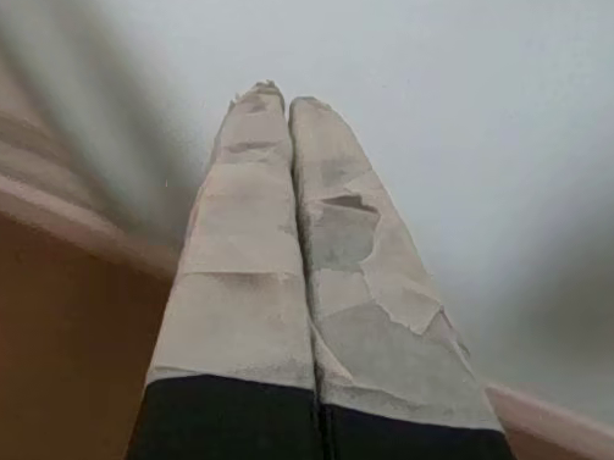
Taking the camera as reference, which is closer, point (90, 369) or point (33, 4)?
point (33, 4)

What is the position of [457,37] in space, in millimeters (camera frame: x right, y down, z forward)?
(70, -92, 380)

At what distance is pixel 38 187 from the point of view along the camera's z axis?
92.9 centimetres

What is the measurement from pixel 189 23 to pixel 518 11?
0.199 meters

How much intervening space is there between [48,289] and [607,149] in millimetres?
722

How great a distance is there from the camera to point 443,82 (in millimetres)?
416

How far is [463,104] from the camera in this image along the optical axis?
0.427 metres

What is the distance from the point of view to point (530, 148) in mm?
440

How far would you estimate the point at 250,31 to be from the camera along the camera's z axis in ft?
1.451

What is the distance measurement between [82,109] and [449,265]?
32.1 centimetres

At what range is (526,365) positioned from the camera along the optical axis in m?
0.754

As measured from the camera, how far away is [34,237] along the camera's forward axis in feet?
3.213

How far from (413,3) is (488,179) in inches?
5.89

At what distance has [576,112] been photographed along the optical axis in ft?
1.307

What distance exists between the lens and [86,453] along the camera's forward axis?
87.9 centimetres

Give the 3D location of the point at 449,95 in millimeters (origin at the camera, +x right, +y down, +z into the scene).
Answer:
(74, -72, 426)

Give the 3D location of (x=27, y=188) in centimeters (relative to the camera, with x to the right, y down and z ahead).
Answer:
(-34.3, -5.0, 92.9)

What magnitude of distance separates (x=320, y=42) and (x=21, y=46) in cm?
27.1

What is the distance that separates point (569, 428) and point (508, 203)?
1.430 ft
